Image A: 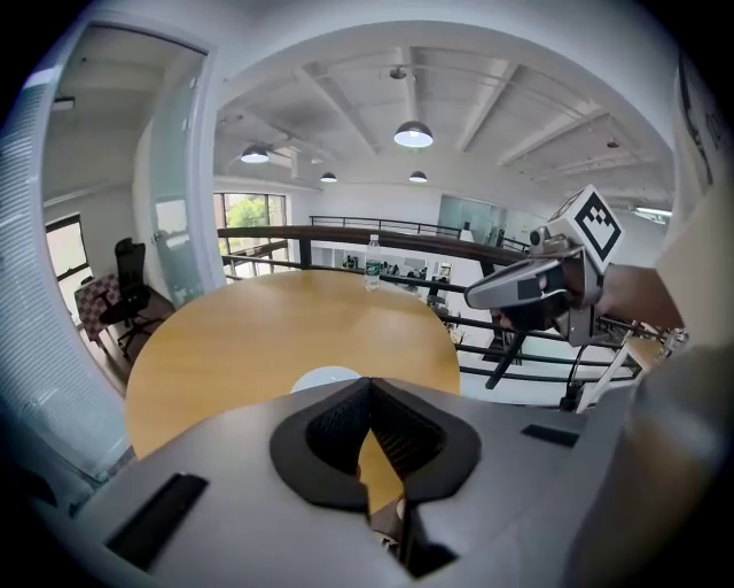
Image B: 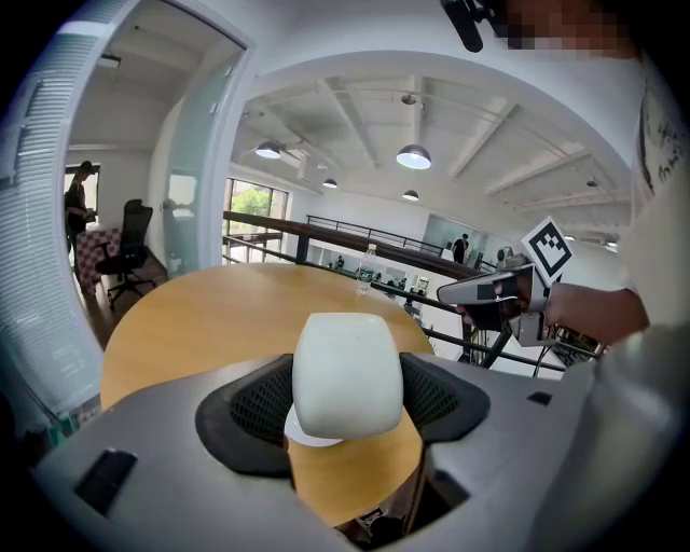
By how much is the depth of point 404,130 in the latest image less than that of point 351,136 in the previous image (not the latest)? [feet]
2.9 feet
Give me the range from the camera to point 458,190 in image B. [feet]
16.6 feet
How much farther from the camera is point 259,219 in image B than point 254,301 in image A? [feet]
1.5 feet
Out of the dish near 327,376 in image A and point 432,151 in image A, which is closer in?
the dish near 327,376 in image A
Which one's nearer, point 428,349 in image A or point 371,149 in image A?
point 428,349 in image A
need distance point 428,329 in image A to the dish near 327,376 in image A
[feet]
1.1 feet
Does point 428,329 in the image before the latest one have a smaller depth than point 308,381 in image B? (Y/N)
N
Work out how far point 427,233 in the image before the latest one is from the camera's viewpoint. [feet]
19.9 feet
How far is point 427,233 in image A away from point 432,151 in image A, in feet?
9.9 feet
